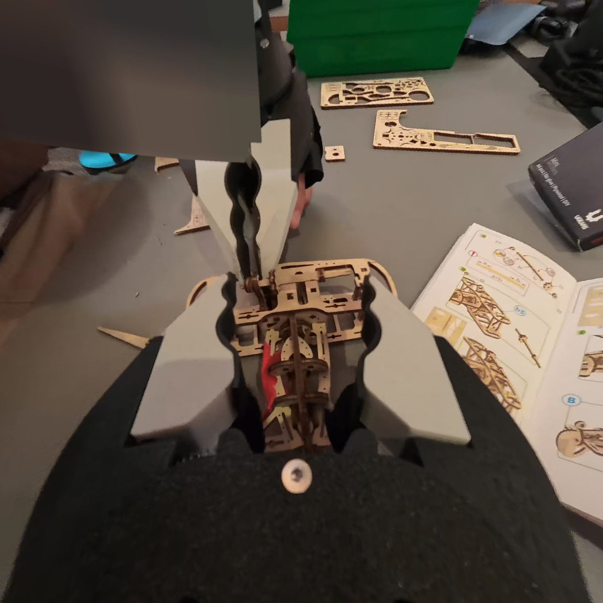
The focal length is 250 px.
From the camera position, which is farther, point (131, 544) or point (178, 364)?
point (178, 364)

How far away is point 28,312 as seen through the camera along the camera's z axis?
0.715ft

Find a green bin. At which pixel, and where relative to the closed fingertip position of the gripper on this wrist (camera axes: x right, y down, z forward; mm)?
[375, 35], offset (118, -407, 250)

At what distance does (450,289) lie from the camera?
18.5cm

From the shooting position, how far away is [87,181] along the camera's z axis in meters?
0.335

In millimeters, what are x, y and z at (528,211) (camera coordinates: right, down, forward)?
(221, -88, 246)

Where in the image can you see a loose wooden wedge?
[124,336]

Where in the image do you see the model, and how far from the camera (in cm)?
[293, 313], 14.9 cm

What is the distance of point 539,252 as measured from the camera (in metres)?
0.219

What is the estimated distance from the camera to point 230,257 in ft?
0.513

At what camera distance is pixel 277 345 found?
15.3cm

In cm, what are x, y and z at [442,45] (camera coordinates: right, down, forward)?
(22.8, -41.4, 40.9)

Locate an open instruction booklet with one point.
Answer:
(489,326)

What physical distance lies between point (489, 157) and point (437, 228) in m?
0.144

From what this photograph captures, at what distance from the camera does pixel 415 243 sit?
0.234 m

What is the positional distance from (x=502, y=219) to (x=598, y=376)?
158 mm

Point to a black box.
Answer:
(571, 189)

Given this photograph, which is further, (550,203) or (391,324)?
(550,203)

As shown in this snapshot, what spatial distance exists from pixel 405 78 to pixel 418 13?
0.074 metres

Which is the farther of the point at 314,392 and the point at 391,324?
the point at 314,392

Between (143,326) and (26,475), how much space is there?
107 millimetres

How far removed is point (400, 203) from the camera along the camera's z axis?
26.3cm
